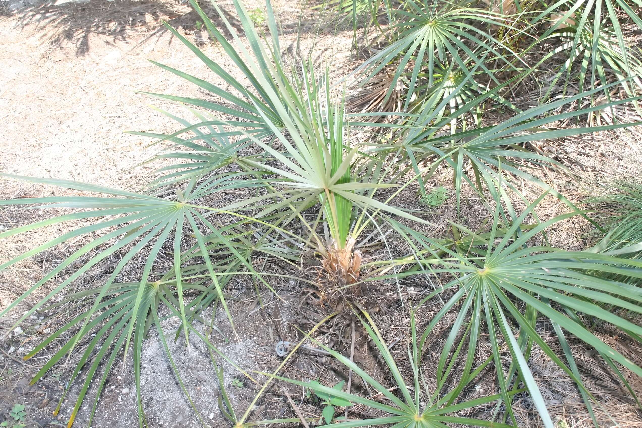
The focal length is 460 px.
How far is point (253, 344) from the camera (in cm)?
131.5
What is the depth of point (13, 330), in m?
1.327
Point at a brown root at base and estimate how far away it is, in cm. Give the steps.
Position in the image: (343, 264)
Edge pixels: (331, 247), (355, 282)
Size in the image = √((355 - 331)² + (282 - 247)²) = 42 px
Physical size ≈ 10.9 cm
Depth = focal length · physical size / size in the image = 460 · 10.9 / 42 = 119.4 cm
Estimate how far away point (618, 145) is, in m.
1.688
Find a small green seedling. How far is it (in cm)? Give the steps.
Position in the image: (331, 402)
Edge pixels: (328, 423), (332, 386)
Size in the image = √((332 - 328)² + (423 - 386)²) = 37 px
Physical size ≈ 9.1 cm
Depth = focal length · physical size / size in the image = 460 · 9.1 / 37 = 113.1 cm
